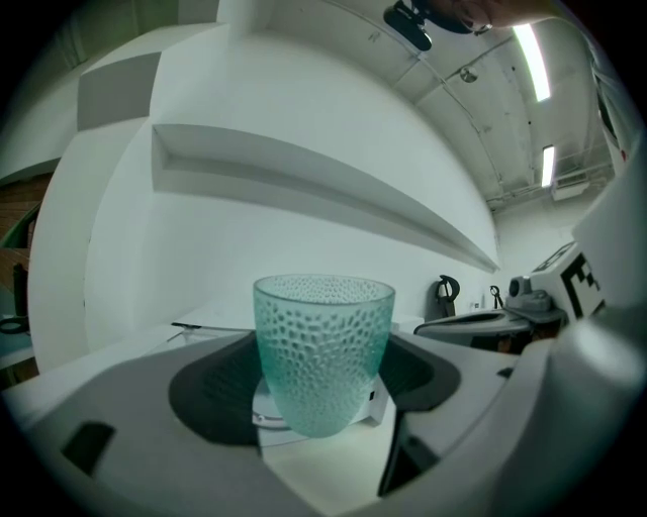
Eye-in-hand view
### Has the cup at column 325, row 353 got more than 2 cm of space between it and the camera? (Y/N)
Y

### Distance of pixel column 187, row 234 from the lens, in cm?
37.0 cm

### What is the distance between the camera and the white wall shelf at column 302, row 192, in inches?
21.8 in

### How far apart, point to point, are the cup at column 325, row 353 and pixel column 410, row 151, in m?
1.051 m

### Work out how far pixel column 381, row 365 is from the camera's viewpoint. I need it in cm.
7.1 cm

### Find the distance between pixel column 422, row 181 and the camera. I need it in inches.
27.1 in

